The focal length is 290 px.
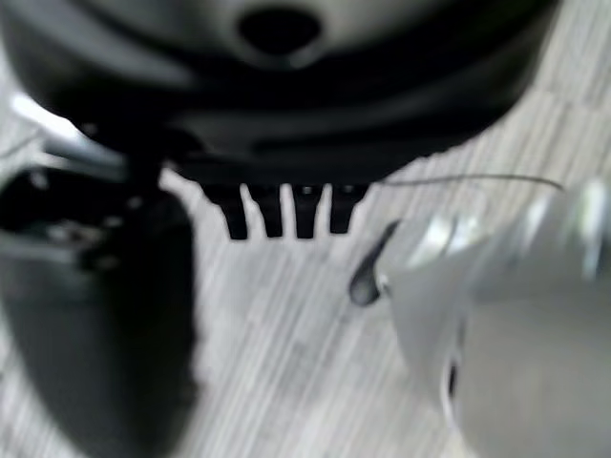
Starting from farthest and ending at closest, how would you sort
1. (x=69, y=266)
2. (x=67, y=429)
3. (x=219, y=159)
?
1. (x=67, y=429)
2. (x=69, y=266)
3. (x=219, y=159)

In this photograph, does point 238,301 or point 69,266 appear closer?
point 69,266

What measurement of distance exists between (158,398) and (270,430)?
0.69 metres

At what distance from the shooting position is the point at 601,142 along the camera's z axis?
0.57 metres

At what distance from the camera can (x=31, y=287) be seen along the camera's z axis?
0.334ft

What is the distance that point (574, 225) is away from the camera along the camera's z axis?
0.12 m

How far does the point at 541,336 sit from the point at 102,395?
19.0 cm

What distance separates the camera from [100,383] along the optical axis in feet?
0.39

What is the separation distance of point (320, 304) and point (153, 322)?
536mm

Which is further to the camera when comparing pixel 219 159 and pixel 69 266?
pixel 69 266

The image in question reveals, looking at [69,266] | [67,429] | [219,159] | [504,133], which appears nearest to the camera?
[219,159]

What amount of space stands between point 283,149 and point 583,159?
0.78 m

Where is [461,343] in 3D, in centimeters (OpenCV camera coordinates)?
(10.0, 6.7, 18.5)

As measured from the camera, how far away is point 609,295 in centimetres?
10.1

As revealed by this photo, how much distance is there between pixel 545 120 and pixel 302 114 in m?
0.75

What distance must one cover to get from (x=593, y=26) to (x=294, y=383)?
3.191ft

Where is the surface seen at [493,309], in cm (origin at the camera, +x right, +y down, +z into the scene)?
(10.4, 3.9, 15.9)

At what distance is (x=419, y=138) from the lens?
6.7 cm

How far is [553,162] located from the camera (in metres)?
0.59

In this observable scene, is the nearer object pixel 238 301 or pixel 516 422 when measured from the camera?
pixel 516 422

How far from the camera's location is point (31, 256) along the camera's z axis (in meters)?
0.10

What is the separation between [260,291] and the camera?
653 millimetres

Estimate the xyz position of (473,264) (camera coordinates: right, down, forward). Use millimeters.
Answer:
(112, 18, 193)
